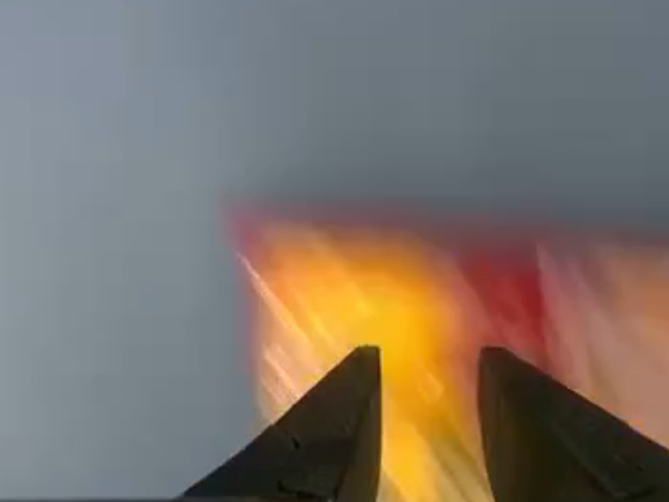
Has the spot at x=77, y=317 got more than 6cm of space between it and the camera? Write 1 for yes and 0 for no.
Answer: 1
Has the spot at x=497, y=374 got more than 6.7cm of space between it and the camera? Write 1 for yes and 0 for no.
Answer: 1
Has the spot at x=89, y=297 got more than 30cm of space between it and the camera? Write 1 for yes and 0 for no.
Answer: 0
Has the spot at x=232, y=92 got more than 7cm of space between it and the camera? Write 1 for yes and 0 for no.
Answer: 1
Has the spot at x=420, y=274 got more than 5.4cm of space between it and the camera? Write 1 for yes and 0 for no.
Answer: 1
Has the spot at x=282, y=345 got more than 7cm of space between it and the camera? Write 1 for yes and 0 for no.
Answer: 1
